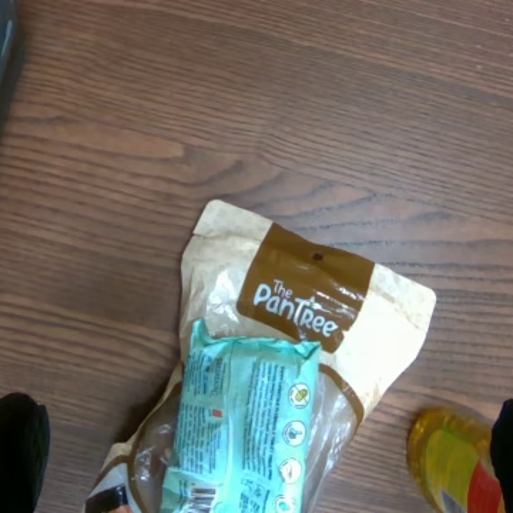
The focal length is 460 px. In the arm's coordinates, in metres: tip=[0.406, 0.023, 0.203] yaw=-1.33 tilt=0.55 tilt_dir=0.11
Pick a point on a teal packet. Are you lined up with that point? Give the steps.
Teal packet: at (242, 432)
Going straight down, the gripper lands at: (238, 346)
Error right in the picture ≈ 0.004 m
Error up in the picture ≈ -0.044 m
Picture right, in the arm's axes = (cos(yaw), sin(yaw)) = (cos(-1.33), sin(-1.33)) = (0.238, -0.971)
Picture up, in the arm's axes = (-sin(yaw), cos(yaw)) = (0.971, 0.238)
Move = error right * picture right + error up * picture up = 0.004 * (0.238, -0.971) + (-0.044) * (0.971, 0.238) = (-0.042, -0.014) m
New position = tip + move = (0.406, 0.023) + (-0.042, -0.014) = (0.364, 0.009) m
Distance to move = sqrt((-0.042)^2 + (-0.014)^2) = 0.044 m
Lined up (within 0.02 m)? 0.044 >= 0.02, so no
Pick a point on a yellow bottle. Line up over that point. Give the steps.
Yellow bottle: at (449, 436)
Going straight down, the gripper lands at: (238, 346)
Error right in the picture ≈ 0.126 m
Error up in the picture ≈ -0.055 m
Picture right, in the arm's axes = (cos(yaw), sin(yaw)) = (cos(-1.33), sin(-1.33)) = (0.238, -0.971)
Picture up, in the arm's axes = (-sin(yaw), cos(yaw)) = (0.971, 0.238)
Move = error right * picture right + error up * picture up = 0.126 * (0.238, -0.971) + (-0.055) * (0.971, 0.238) = (-0.023, -0.135) m
New position = tip + move = (0.406, 0.023) + (-0.023, -0.135) = (0.383, -0.112) m
Distance to move = sqrt((-0.023)^2 + (-0.135)^2) = 0.137 m
Lined up before the move (within 0.02 m)? 0.137 >= 0.02, so no
